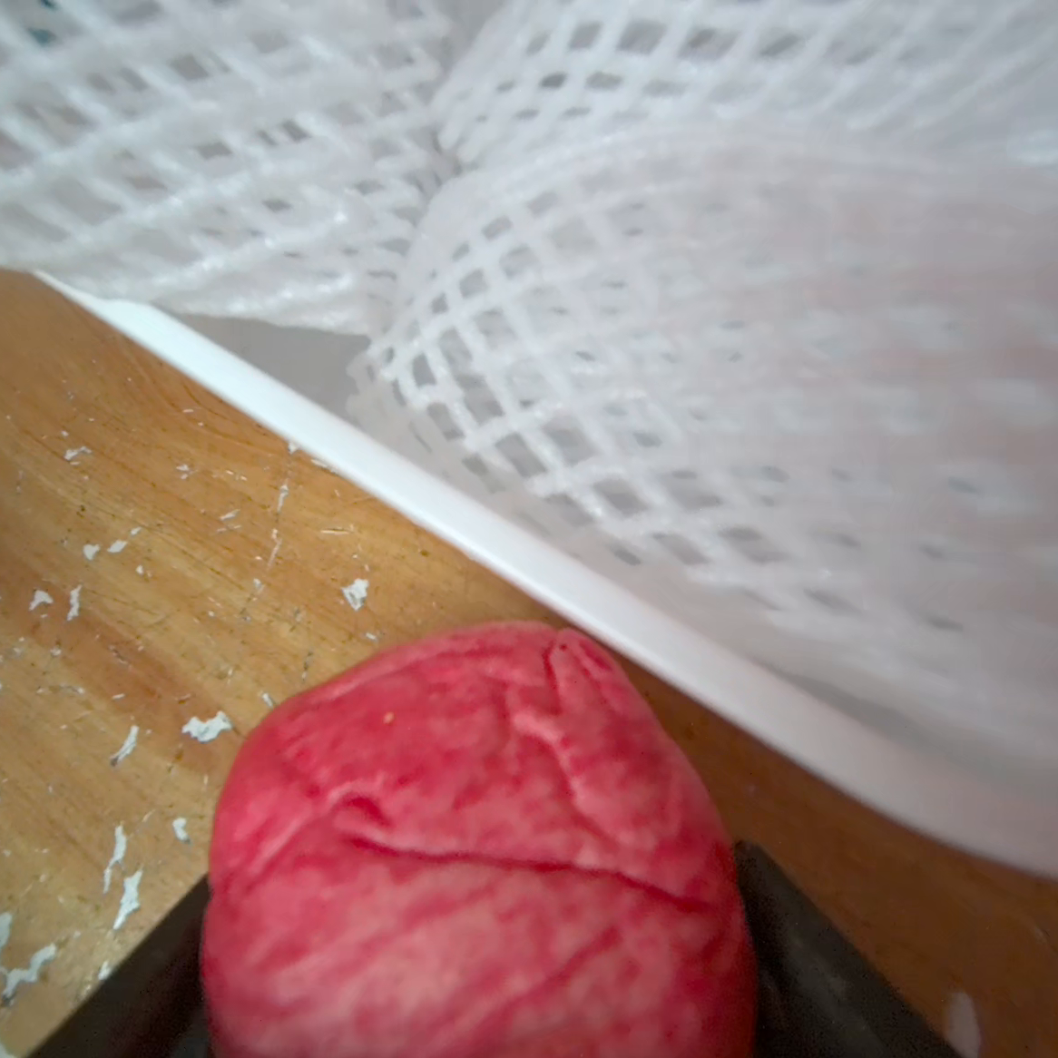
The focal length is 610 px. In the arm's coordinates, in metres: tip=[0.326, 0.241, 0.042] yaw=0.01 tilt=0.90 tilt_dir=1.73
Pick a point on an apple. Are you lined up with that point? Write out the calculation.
Apple: pixel (471, 848)
Going straight down, the gripper lands at: (497, 878)
Offset right in the picture ~ 0.003 m
Offset up in the picture ~ 0.005 m
Picture right, in the arm's axes = (cos(yaw), sin(yaw)) = (cos(0.01), sin(0.01)) = (1.000, 0.010)
Picture up, in the arm's axes = (-sin(yaw), cos(yaw)) = (-0.010, 1.000)
Move = offset right * picture right + offset up * picture up = 0.003 * (1.000, 0.010) + 0.005 * (-0.010, 1.000) = (0.003, 0.005) m
Target = tip + move = (0.326, 0.241) + (0.003, 0.005) = (0.329, 0.246) m
Distance to move = sqrt(0.003**2 + 0.005**2) = 0.006 m
Lined up (within 0.02 m)? 0.006 < 0.02, so yes
